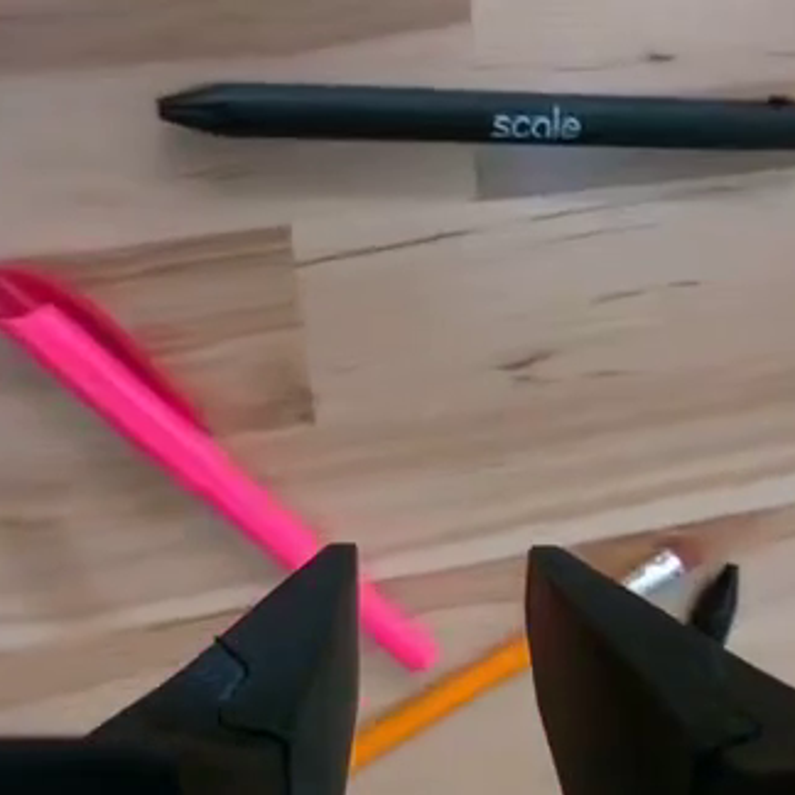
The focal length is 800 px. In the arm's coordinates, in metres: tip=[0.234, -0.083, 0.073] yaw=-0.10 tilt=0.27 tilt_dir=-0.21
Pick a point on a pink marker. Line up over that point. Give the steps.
Pink marker: pixel (180, 447)
Where the gripper would land: (335, 409)
Error right in the picture ≈ -0.035 m
Error up in the picture ≈ -0.003 m
Picture right, in the arm's axes = (cos(yaw), sin(yaw)) = (cos(-0.10), sin(-0.10)) = (0.995, -0.100)
Picture up, in the arm's axes = (-sin(yaw), cos(yaw)) = (0.100, 0.995)
Move = error right * picture right + error up * picture up = -0.035 * (0.995, -0.100) + (-0.003) * (0.100, 0.995) = (-0.035, 0.001) m
Goal = tip + move = (0.234, -0.083) + (-0.035, 0.001) = (0.199, -0.082) m
Distance to move = sqrt((-0.035)^2 + 0.001^2) = 0.035 m
Lined up before moving (within 0.02 m)? 0.035 >= 0.02, so no
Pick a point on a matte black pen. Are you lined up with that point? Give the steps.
Matte black pen: pixel (504, 116)
Where the gripper would land: (335, 409)
Error right in the picture ≈ 0.032 m
Error up in the picture ≈ 0.061 m
Picture right, in the arm's axes = (cos(yaw), sin(yaw)) = (cos(-0.10), sin(-0.10)) = (0.995, -0.100)
Picture up, in the arm's axes = (-sin(yaw), cos(yaw)) = (0.100, 0.995)
Move = error right * picture right + error up * picture up = 0.032 * (0.995, -0.100) + 0.061 * (0.100, 0.995) = (0.038, 0.057) m
Goal = tip + move = (0.234, -0.083) + (0.038, 0.057) = (0.272, -0.026) m
Distance to move = sqrt(0.038^2 + 0.057^2) = 0.069 m
Lined up (within 0.02 m)? 0.069 >= 0.02, so no
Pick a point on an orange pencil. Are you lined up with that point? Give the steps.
Orange pencil: pixel (435, 700)
Where the gripper would land: (335, 409)
Error right in the picture ≈ 0.023 m
Error up in the picture ≈ -0.082 m
Picture right, in the arm's axes = (cos(yaw), sin(yaw)) = (cos(-0.10), sin(-0.10)) = (0.995, -0.100)
Picture up, in the arm's axes = (-sin(yaw), cos(yaw)) = (0.100, 0.995)
Move = error right * picture right + error up * picture up = 0.023 * (0.995, -0.100) + (-0.082) * (0.100, 0.995) = (0.015, -0.084) m
Goal = tip + move = (0.234, -0.083) + (0.015, -0.084) = (0.249, -0.167) m
Distance to move = sqrt(0.015^2 + (-0.084)^2) = 0.085 m
Lined up (within 0.02 m)? 0.085 >= 0.02, so no
